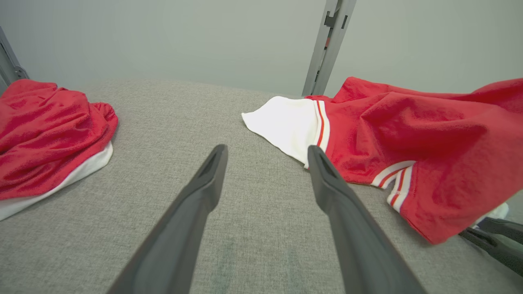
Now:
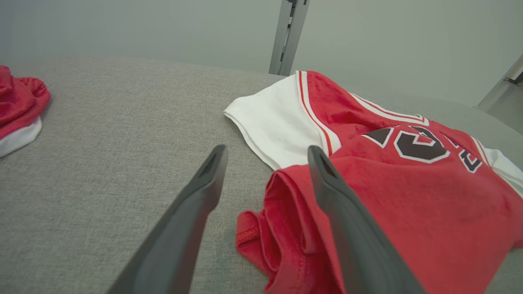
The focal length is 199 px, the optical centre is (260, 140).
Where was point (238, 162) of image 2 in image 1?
[295, 195]
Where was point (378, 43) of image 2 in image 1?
[418, 64]
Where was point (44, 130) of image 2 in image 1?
[115, 154]
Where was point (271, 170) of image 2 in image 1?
hidden
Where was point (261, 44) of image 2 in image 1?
[297, 66]
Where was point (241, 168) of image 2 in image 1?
[300, 202]
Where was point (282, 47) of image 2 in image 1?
[317, 68]
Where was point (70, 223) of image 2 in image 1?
hidden
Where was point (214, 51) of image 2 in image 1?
[251, 72]
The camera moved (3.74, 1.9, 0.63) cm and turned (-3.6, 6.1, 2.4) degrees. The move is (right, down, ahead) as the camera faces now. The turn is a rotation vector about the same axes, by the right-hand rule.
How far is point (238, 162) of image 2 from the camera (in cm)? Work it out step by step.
Same point in image 1: (295, 195)
Lens distortion: small
Corrected for the turn = (295, 195) rotated by (3.6, -6.1, -2.4) degrees = (275, 180)
Disparity in x = 275 - 238 = 37 px
Pixels from centre = 275 - 260 = 15 px
Depth = (focal length * move right - pixels from centre * move ahead) / disparity = (199 * 3.74 - 15 * 0.63) / 37 = (744.26 - 9.45) / 37 = 734.81 / 37 = 19.9 cm
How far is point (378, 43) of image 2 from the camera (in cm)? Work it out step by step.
Same point in image 1: (418, 64)
Lens distortion: small
Corrected for the turn = (418, 64) rotated by (3.6, -6.1, -2.4) degrees = (386, 50)
Disparity in x = 386 - 378 = 8 px, too small to triangulate
Estimated depth: about 64.7 cm
